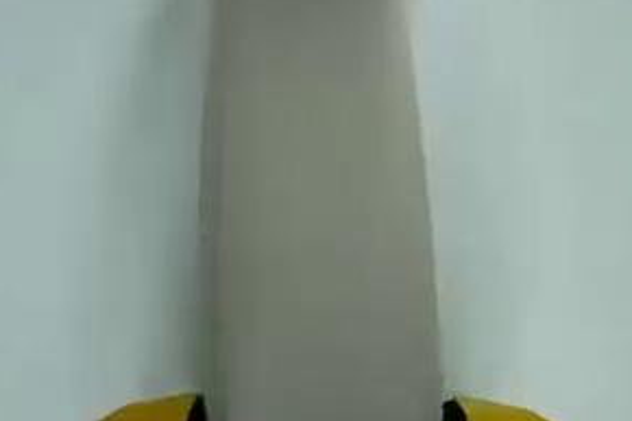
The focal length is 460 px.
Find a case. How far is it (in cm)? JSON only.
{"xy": [314, 177], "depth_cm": 10.1}
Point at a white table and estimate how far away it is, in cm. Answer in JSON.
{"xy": [620, 151], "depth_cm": 13.8}
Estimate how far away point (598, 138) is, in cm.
13.9
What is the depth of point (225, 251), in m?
0.098
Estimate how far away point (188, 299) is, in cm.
12.8
